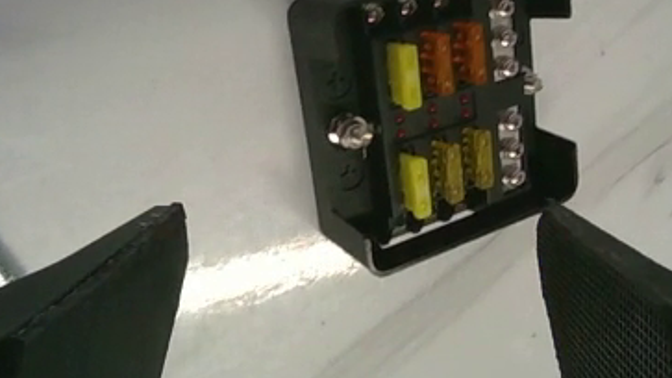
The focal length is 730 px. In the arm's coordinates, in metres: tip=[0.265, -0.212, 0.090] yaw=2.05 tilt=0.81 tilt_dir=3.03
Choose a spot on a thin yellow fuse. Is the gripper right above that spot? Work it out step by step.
Thin yellow fuse: pixel (400, 56)
Spot straight below the gripper: (203, 130)
Error right in the picture ≈ 0.049 m
Error up in the picture ≈ 0.023 m
Picture right, in the arm's axes = (cos(yaw), sin(yaw)) = (cos(2.05), sin(2.05)) = (-0.461, 0.887)
Picture up, in the arm's axes = (-sin(yaw), cos(yaw)) = (-0.887, -0.461)
Move = error right × picture right + error up × picture up = 0.049 × (-0.461, 0.887) + 0.023 × (-0.887, -0.461) = (-0.043, 0.033) m
Target = tip + move = (0.265, -0.212) + (-0.043, 0.033) = (0.222, -0.179) m
Distance to move = √((-0.043)² + 0.033²) = 0.054 m
Lined up (within 0.02 m)? 0.054 ≥ 0.02, so no
